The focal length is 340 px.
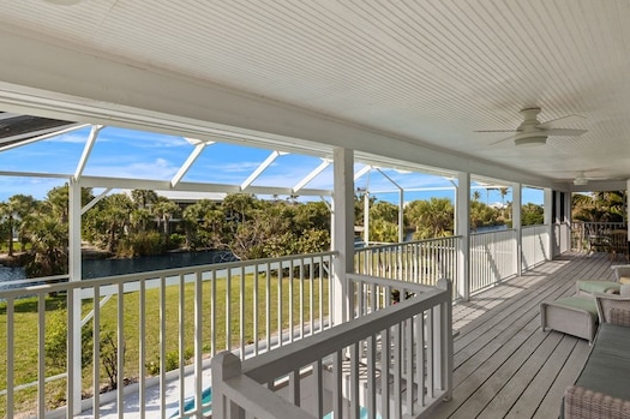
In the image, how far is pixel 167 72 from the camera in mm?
2424

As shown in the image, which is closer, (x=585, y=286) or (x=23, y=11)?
(x=23, y=11)

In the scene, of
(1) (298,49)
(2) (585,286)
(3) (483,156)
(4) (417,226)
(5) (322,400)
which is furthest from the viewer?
(4) (417,226)

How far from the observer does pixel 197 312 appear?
2803mm

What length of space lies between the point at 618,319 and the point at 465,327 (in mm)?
1715

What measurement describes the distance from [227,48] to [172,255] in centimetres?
672

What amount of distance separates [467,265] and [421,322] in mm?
3948

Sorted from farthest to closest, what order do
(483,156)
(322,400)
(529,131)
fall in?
(483,156) > (529,131) > (322,400)

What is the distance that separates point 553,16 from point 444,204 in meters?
11.8

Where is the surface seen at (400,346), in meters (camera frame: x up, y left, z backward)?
(-0.92, -0.57, -2.25)

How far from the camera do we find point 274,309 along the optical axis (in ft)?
29.1

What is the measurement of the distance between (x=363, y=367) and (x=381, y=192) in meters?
5.40

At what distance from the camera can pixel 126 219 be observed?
22.9ft

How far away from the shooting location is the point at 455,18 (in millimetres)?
1752

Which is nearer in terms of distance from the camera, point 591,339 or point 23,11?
point 23,11

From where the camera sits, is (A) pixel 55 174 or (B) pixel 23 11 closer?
(B) pixel 23 11

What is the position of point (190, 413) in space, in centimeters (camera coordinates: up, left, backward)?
(-158, 96, -264)

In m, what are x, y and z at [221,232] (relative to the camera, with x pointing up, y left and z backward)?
(-0.61, 2.47, -9.04)

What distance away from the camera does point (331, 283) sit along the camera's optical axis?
12.6 feet

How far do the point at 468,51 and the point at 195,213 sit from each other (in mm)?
7631

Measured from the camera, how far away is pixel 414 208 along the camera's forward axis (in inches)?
511

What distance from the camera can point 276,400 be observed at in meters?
1.18

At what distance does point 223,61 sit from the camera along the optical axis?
2.28 metres
